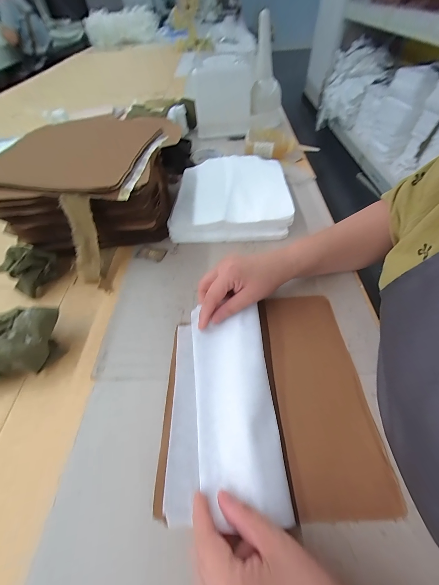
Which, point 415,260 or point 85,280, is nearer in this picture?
point 415,260

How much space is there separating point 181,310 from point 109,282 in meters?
0.138

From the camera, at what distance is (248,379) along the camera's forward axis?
0.907ft

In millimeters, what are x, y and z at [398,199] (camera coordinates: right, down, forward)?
(236, -123, 322)

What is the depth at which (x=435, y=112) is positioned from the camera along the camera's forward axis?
4.733 feet

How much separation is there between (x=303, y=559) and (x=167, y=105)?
0.936 metres

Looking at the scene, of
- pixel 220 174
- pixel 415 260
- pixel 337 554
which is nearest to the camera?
pixel 337 554

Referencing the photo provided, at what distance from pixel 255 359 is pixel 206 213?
313mm

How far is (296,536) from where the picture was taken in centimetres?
20.8

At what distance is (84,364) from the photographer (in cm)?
32.2

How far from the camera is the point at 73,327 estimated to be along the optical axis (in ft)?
1.151

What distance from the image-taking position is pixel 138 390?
0.960 feet

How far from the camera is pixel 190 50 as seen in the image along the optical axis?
72.59 inches

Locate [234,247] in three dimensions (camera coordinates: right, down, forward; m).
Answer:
(0.027, -0.081, 0.438)

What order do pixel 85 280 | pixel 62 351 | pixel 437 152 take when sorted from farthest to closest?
1. pixel 437 152
2. pixel 85 280
3. pixel 62 351

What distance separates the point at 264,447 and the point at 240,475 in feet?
0.106

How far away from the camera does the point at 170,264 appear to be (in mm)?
416

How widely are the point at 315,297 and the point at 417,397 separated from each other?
0.577 feet

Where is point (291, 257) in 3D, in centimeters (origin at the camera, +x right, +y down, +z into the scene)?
(9.3, -4.5, 31.6)

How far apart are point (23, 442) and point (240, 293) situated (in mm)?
287

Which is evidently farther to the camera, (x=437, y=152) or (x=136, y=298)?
(x=437, y=152)

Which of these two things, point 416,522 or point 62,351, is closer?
point 416,522

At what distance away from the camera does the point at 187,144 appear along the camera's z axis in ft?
2.165
